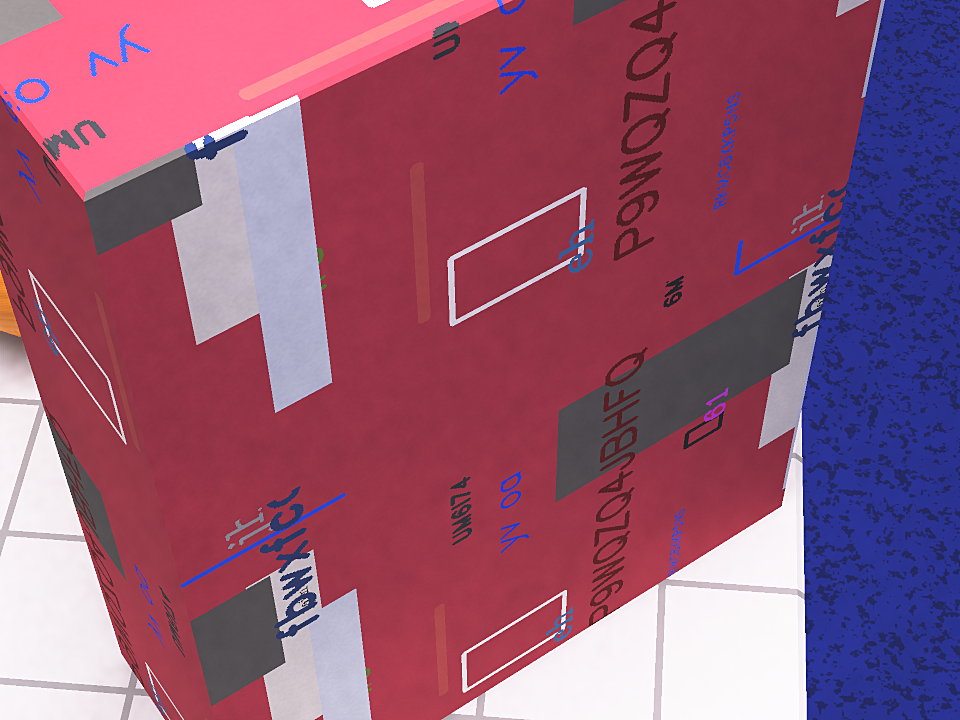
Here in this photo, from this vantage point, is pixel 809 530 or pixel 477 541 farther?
pixel 809 530

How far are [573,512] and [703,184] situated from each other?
0.288ft

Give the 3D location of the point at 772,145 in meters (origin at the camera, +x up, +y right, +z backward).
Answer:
(0.040, 0.054, -0.347)

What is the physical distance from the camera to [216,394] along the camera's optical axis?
29.6 centimetres

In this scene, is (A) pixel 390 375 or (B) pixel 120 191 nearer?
(B) pixel 120 191

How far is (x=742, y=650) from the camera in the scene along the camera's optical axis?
438 millimetres

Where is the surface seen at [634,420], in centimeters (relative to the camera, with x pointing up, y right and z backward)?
(-1.2, 3.2, -38.6)

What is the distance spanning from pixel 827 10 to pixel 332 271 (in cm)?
10.3

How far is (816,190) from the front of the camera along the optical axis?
1.207 ft

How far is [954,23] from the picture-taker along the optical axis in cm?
196.9

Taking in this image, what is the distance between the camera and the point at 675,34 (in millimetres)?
306

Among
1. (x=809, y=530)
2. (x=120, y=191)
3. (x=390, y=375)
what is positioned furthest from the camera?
(x=809, y=530)

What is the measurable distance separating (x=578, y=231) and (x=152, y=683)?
0.518 feet

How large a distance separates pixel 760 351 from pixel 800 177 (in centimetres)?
5.1

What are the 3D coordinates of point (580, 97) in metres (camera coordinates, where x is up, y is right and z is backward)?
(0.042, 0.016, -0.302)

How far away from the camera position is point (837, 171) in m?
0.368

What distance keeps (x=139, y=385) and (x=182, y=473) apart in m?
0.026

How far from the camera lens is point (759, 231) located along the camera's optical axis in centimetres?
36.5

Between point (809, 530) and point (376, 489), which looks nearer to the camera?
point (376, 489)

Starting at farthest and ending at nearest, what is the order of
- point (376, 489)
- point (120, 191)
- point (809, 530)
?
point (809, 530), point (376, 489), point (120, 191)

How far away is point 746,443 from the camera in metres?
0.426

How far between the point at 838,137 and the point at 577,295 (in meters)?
0.063

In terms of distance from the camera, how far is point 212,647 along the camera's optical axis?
13.63 inches
